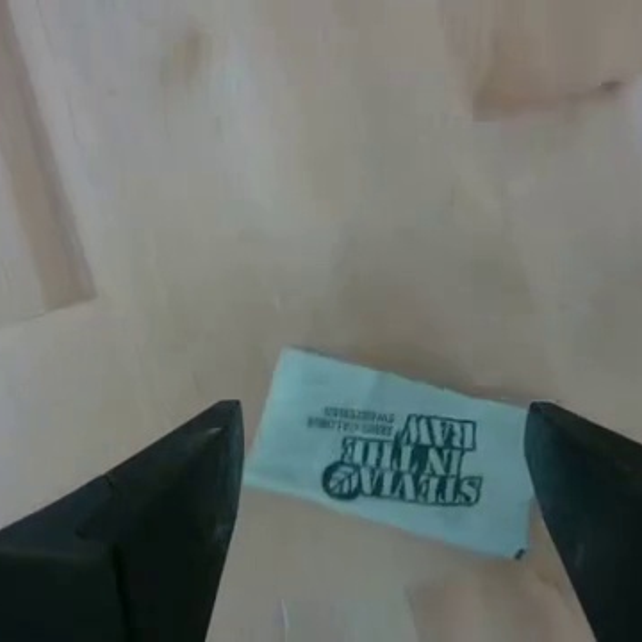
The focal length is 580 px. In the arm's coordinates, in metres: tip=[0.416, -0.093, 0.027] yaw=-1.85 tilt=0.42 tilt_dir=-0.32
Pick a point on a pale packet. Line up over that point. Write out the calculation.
Pale packet: at (395, 453)
Spot straight below the gripper: (383, 422)
Offset right in the image: about 0.002 m
Offset up in the image: about -0.007 m
Image right, in the arm's axes = (cos(yaw), sin(yaw)) = (cos(-1.85), sin(-1.85)) = (-0.276, -0.961)
Image up, in the arm's axes = (-sin(yaw), cos(yaw)) = (0.961, -0.276)
Move = offset right * image right + offset up * image up = 0.002 * (-0.276, -0.961) + (-0.007) * (0.961, -0.276) = (-0.007, 0.000) m
Goal = tip + move = (0.416, -0.093) + (-0.007, 0.000) = (0.409, -0.093) m
Length of the move = sqrt((-0.007)^2 + 0.000^2) = 0.007 m
Lined up already (within 0.02 m)? 0.007 < 0.02, so yes
